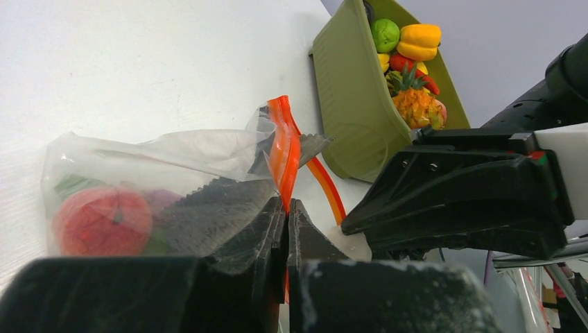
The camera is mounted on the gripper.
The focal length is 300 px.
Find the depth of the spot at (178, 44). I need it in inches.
17.6 inches
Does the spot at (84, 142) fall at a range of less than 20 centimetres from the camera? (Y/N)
N
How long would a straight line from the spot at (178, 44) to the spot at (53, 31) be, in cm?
14.9 centimetres
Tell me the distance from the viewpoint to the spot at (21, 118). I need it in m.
0.289 metres
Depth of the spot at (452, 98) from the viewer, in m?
0.621 metres
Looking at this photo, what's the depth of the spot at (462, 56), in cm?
71.7 centimetres
